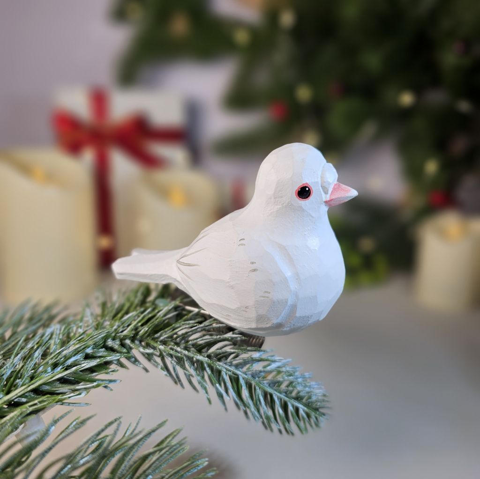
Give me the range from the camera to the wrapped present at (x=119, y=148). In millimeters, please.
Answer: 945 mm.
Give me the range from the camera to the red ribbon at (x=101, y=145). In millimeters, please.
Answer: 940 mm.
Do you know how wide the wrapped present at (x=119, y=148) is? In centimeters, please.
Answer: 14.0 cm.
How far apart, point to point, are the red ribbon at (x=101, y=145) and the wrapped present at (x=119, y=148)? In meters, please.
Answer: 0.019 m.
